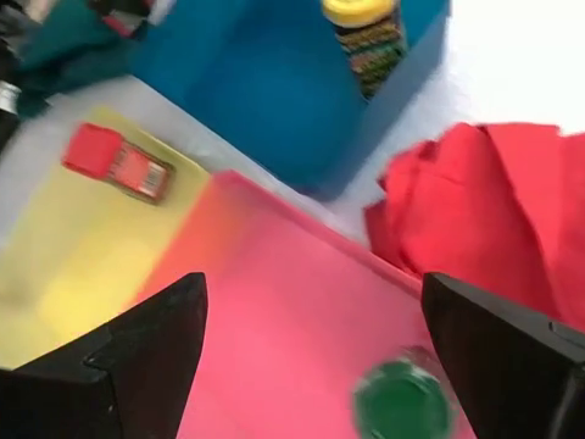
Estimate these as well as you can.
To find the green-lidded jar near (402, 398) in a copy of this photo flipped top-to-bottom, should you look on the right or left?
right
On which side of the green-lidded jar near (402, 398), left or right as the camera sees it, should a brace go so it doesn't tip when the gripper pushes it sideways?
right
